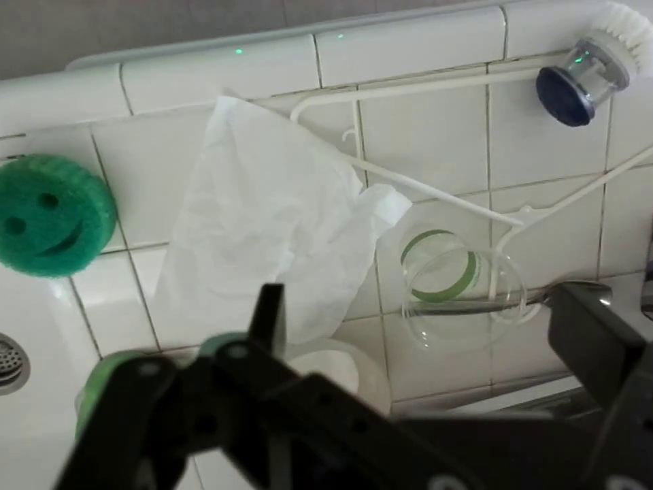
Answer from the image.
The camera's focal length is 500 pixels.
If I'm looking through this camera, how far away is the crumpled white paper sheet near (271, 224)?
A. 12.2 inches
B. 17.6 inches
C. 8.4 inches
B. 17.6 inches
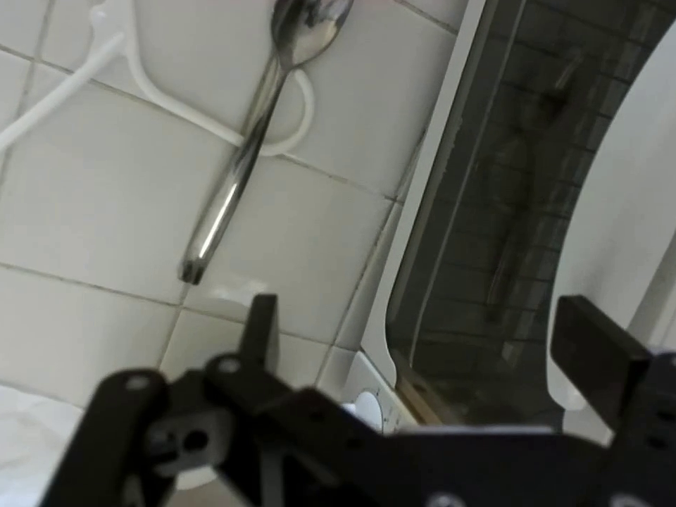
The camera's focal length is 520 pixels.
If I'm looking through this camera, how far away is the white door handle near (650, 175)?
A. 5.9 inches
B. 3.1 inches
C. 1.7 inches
A. 5.9 inches
